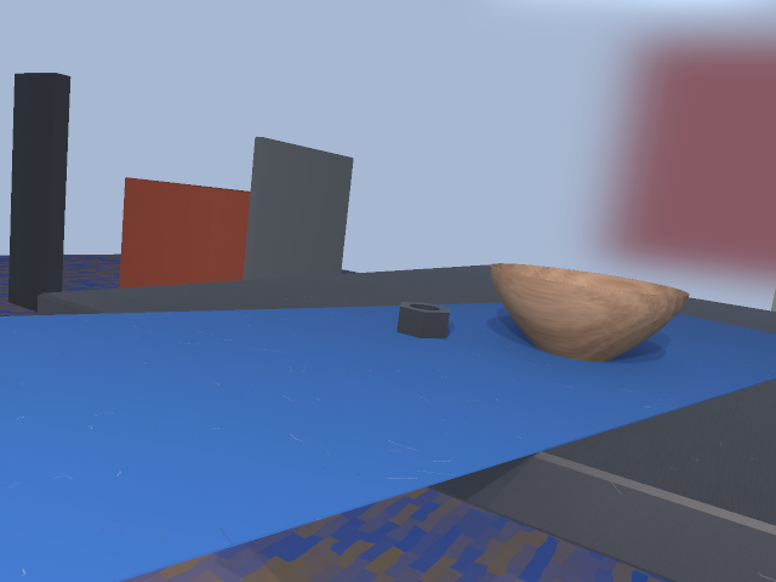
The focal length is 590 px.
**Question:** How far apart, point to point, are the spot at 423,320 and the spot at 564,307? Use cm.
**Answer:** 8.6

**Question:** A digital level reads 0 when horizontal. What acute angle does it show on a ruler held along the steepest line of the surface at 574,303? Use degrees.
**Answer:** 64

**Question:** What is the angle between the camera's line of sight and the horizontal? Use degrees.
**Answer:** 8

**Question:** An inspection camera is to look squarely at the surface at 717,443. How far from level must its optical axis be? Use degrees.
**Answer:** 90

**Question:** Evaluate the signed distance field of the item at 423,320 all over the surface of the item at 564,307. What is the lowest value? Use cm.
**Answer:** 3.3

